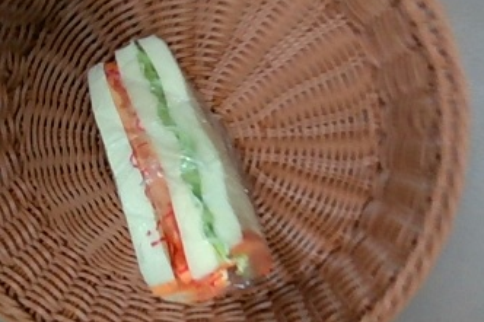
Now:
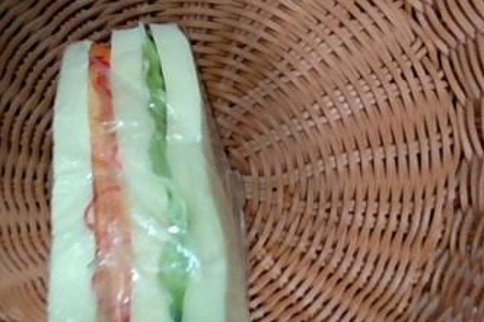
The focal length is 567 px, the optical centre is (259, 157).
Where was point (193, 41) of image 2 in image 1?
[169, 43]
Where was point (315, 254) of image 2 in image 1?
[292, 162]
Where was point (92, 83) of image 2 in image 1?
[112, 87]
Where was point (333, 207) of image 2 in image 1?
[296, 127]
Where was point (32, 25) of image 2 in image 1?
[61, 65]
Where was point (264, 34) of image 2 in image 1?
[214, 24]
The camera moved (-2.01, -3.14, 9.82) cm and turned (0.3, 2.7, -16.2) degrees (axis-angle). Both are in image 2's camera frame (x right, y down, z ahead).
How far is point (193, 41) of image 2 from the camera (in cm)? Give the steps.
In image 1: (169, 43)
Lens distortion: small
Corrected for the turn = (169, 43) rotated by (-0.3, -2.7, 16.2) degrees = (177, 21)
Parallax in y = 21 - 41 = -20 px
Pixels from centre = 21 - 157 = -136 px
Depth = (focal length * move down - pixels from centre * move ahead) / parallax = (567 * (-3.14) - (-136) * 9.82) / (-20) = (-1780.38 - (-1335.52)) / (-20) = -444.86 / (-20) = 22.2 cm
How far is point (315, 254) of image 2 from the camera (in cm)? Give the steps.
In image 1: (292, 162)
Lens distortion: small
Corrected for the turn = (292, 162) rotated by (-0.3, -2.7, 16.2) degrees = (262, 170)
Parallax in y = 170 - 254 = -84 px
Pixels from centre = 170 - 157 = 13 px
Depth = (focal length * move down - pixels from centre * move ahead) / parallax = (567 * (-3.14) - 13 * 9.82) / (-84) = (-1780.38 - 127.66) / (-84) = -1908.04 / (-84) = 22.7 cm
